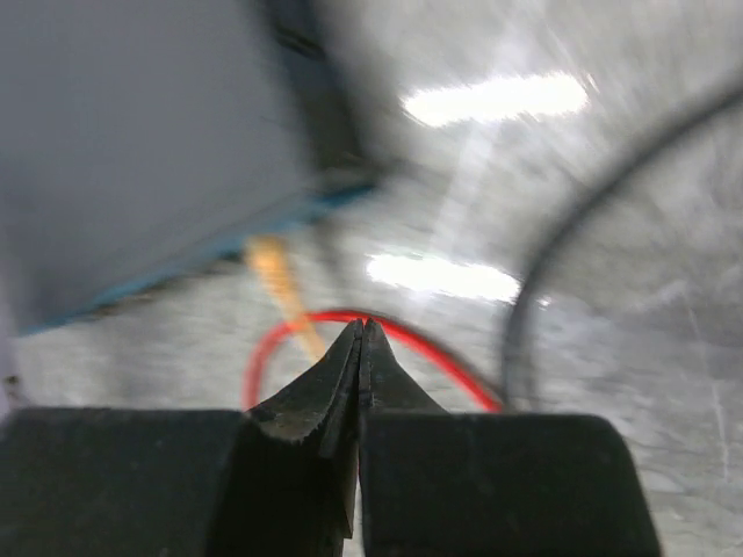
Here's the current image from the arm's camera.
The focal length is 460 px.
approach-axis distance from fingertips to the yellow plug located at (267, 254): 6 cm
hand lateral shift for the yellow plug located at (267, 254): 5 cm left
